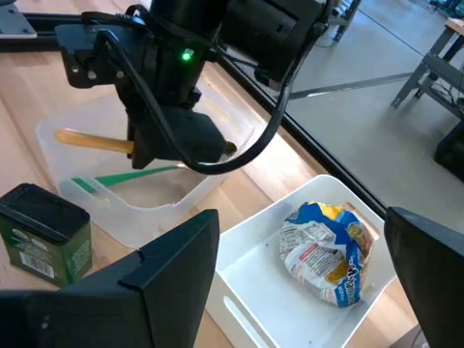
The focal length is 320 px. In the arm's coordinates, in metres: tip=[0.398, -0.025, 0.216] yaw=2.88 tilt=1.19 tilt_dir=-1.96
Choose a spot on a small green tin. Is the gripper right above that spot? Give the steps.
Small green tin: pixel (42, 227)
Going straight down, the gripper lands: below the picture
Error right in the picture: about -0.142 m
Error up in the picture: about 0.066 m
Picture right, in the arm's axes = (cos(yaw), sin(yaw)) = (cos(2.88), sin(2.88)) = (-0.966, 0.259)
Picture up, in the arm's axes = (-sin(yaw), cos(yaw)) = (-0.259, -0.966)
Move = error right * picture right + error up * picture up = -0.142 * (-0.966, 0.259) + 0.066 * (-0.259, -0.966) = (0.120, -0.101) m
New position = tip + move = (0.398, -0.025) + (0.120, -0.101) = (0.518, -0.126) m
Length of the move = sqrt(0.120^2 + (-0.101)^2) = 0.157 m
Lined up (within 0.02 m)? 0.157 >= 0.02, so no
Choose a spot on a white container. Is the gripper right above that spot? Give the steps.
White container: pixel (270, 292)
Going straight down, the gripper lands: below the picture
Error right in the picture: about 0.053 m
Error up in the picture: about 0.090 m
Picture right, in the arm's axes = (cos(yaw), sin(yaw)) = (cos(2.88), sin(2.88)) = (-0.966, 0.259)
Picture up, in the arm's axes = (-sin(yaw), cos(yaw)) = (-0.259, -0.966)
Move = error right * picture right + error up * picture up = 0.053 * (-0.966, 0.259) + 0.090 * (-0.259, -0.966) = (-0.075, -0.073) m
New position = tip + move = (0.398, -0.025) + (-0.075, -0.073) = (0.323, -0.098) m
Length of the move = sqrt((-0.075)^2 + (-0.073)^2) = 0.105 m
Lined up (within 0.02 m)? 0.105 >= 0.02, so no
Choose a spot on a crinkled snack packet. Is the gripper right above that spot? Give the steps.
Crinkled snack packet: pixel (321, 249)
Going straight down, the gripper lands: below the picture
Error right in the picture: about 0.085 m
Error up in the picture: about 0.108 m
Picture right, in the arm's axes = (cos(yaw), sin(yaw)) = (cos(2.88), sin(2.88)) = (-0.966, 0.259)
Picture up, in the arm's axes = (-sin(yaw), cos(yaw)) = (-0.259, -0.966)
Move = error right * picture right + error up * picture up = 0.085 * (-0.966, 0.259) + 0.108 * (-0.259, -0.966) = (-0.110, -0.082) m
New position = tip + move = (0.398, -0.025) + (-0.110, -0.082) = (0.288, -0.107) m
Length of the move = sqrt((-0.110)^2 + (-0.082)^2) = 0.137 m
Lined up (within 0.02 m)? 0.137 >= 0.02, so no
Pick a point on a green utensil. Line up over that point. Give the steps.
Green utensil: pixel (130, 177)
Going straight down, the gripper lands: below the picture
Error right in the picture: about -0.126 m
Error up in the picture: about 0.200 m
Picture right, in the arm's axes = (cos(yaw), sin(yaw)) = (cos(2.88), sin(2.88)) = (-0.966, 0.259)
Picture up, in the arm's axes = (-sin(yaw), cos(yaw)) = (-0.259, -0.966)
Move = error right * picture right + error up * picture up = -0.126 * (-0.966, 0.259) + 0.200 * (-0.259, -0.966) = (0.070, -0.226) m
New position = tip + move = (0.398, -0.025) + (0.070, -0.226) = (0.468, -0.251) m
Length of the move = sqrt(0.070^2 + (-0.226)^2) = 0.237 m
Lined up before moving (within 0.02 m)? 0.237 >= 0.02, so no
